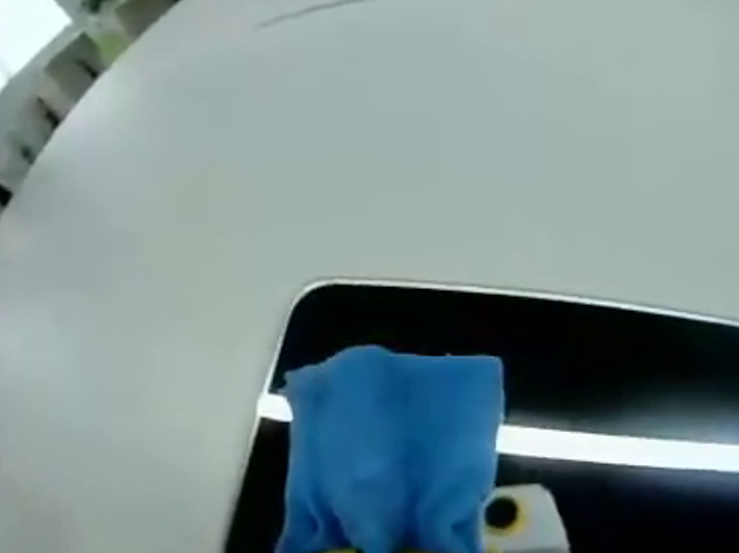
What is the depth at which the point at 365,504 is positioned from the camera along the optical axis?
94 millimetres

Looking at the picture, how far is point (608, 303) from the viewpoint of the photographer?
0.458 feet

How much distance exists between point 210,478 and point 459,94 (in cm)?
24.5

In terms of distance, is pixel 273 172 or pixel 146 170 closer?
pixel 273 172

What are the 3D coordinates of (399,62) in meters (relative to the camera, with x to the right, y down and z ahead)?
(0.022, -0.156, 0.276)

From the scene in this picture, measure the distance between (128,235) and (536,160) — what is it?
0.266 m

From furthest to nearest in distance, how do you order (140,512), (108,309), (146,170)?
(146,170)
(108,309)
(140,512)

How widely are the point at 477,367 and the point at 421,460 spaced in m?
0.033

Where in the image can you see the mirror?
(654,536)

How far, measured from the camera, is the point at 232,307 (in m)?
0.198

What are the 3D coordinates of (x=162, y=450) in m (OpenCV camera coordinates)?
(-0.099, 0.078, 0.169)

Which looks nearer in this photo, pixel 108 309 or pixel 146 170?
pixel 108 309

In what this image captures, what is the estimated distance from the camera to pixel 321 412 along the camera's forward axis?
112mm

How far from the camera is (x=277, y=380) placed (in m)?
0.164

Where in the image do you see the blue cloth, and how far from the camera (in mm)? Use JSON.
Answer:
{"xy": [397, 456], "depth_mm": 102}

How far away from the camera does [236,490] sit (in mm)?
148

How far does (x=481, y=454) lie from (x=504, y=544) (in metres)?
0.033

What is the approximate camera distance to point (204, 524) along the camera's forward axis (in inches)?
5.66

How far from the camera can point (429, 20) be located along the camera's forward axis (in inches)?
12.04
